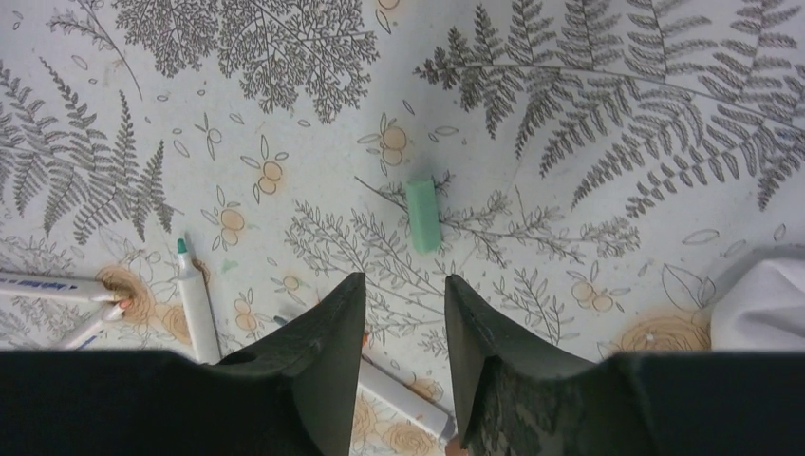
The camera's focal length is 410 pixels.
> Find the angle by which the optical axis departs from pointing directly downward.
About 25 deg
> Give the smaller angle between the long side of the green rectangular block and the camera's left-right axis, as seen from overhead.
About 82 deg
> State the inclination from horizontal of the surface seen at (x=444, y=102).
About 0 deg
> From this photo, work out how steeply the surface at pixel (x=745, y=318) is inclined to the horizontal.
About 22 deg
